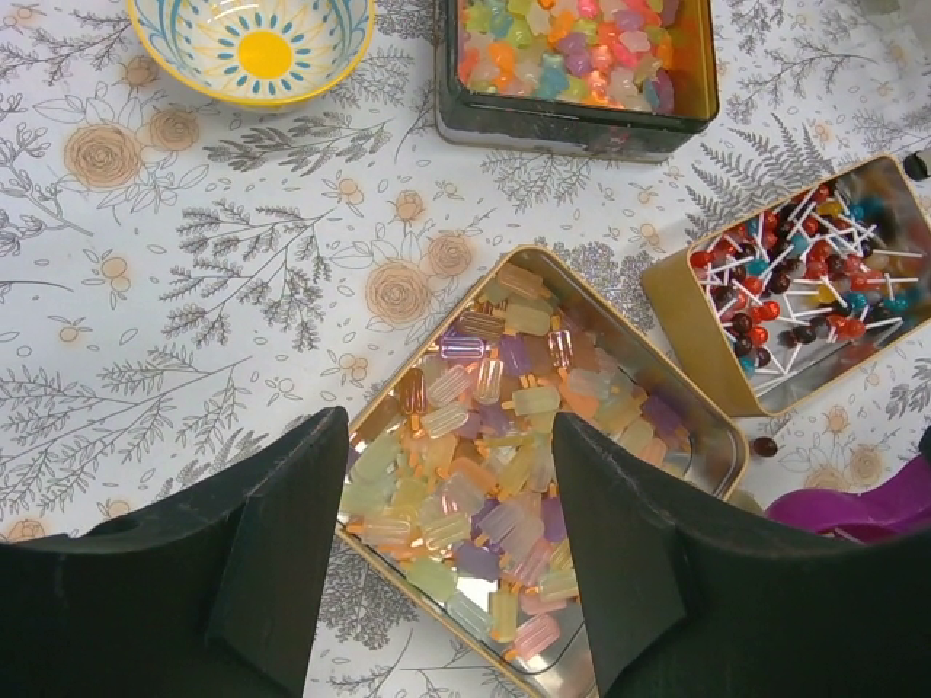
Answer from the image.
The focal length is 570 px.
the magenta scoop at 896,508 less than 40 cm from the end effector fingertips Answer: yes
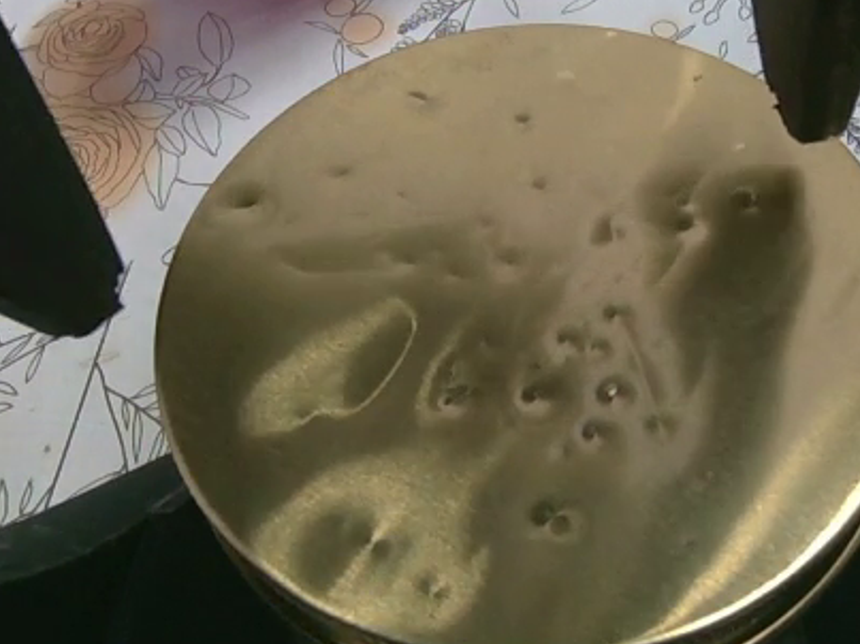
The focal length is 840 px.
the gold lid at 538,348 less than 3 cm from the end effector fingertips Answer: no
